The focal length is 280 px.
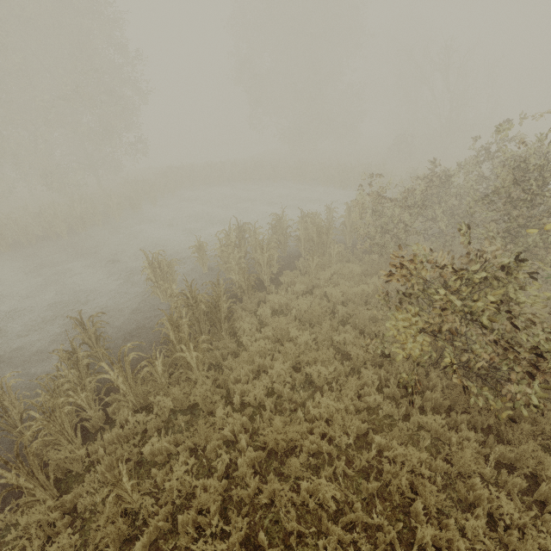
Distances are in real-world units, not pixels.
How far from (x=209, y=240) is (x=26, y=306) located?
782cm

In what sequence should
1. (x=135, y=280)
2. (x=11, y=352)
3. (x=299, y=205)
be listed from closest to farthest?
1. (x=11, y=352)
2. (x=135, y=280)
3. (x=299, y=205)

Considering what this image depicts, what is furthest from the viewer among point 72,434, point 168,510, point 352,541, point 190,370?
point 190,370

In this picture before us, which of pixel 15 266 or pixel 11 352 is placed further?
pixel 15 266

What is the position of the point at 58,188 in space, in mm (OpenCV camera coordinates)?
(-14761, -5898, 18781)

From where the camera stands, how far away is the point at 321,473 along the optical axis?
15.0 feet

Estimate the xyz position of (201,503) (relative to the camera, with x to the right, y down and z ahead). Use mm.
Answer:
(-1166, 3607, 4363)

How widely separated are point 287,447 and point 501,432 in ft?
13.0

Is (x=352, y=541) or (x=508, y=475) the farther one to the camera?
(x=508, y=475)

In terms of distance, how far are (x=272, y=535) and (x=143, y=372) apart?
3.67m

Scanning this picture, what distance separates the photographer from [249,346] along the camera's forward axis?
7.33 metres

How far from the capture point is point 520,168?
6715 millimetres

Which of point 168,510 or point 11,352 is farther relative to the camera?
point 11,352

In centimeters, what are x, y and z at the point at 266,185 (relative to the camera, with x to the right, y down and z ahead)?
(-83, -828, 2534)

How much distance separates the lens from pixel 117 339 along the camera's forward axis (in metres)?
8.19

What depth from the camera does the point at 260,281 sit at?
1051cm

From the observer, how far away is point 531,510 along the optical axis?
13.8ft

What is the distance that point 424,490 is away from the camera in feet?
13.9

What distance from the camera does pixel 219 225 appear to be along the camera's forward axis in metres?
16.7

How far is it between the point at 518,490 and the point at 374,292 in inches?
207

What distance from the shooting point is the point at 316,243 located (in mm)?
11070

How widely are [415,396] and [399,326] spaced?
53.1 inches
